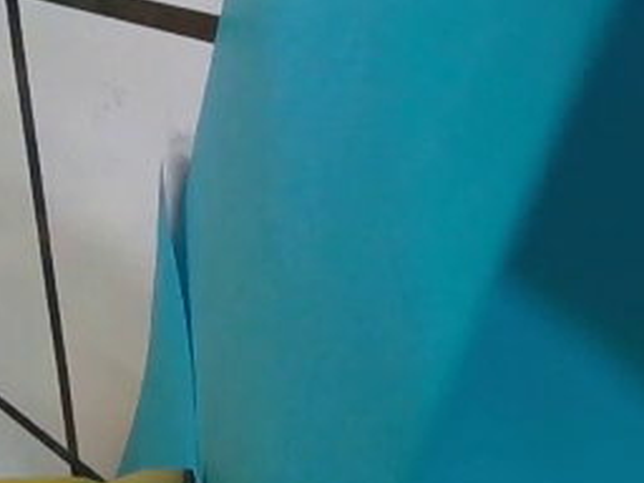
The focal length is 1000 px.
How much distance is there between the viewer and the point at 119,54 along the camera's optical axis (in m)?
0.143

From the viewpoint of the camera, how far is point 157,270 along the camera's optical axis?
0.156 meters

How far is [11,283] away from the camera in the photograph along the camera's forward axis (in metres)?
0.196

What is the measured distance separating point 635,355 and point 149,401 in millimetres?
96

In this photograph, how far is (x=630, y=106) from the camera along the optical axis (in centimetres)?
8.6

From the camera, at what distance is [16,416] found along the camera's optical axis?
218 mm

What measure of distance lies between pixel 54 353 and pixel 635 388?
0.412ft

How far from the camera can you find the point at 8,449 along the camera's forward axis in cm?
22.8

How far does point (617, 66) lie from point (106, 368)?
12.1cm

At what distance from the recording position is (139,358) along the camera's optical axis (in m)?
0.171

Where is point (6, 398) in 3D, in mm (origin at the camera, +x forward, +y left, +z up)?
(217, 70, -35)

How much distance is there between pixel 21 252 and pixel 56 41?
51mm

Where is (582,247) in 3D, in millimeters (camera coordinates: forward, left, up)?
(94, -23, 0)

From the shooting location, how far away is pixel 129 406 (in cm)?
18.0
